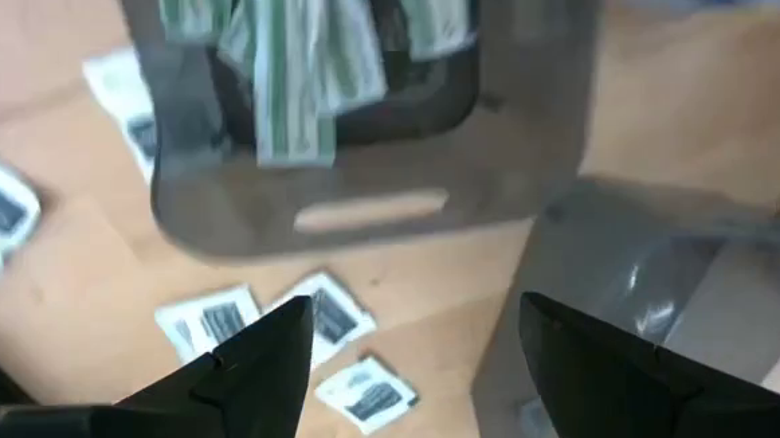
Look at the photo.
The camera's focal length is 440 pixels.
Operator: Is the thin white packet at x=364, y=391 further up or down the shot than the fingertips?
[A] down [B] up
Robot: [A]
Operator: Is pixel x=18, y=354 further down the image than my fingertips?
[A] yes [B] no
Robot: [A]
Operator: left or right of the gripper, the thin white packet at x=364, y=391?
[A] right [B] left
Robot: [B]
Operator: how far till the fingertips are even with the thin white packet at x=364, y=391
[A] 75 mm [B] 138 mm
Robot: [B]
